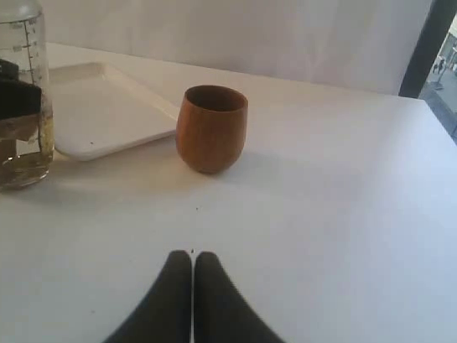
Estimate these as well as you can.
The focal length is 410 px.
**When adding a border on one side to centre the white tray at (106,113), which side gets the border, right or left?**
left

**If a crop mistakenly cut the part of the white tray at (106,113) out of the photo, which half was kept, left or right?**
right

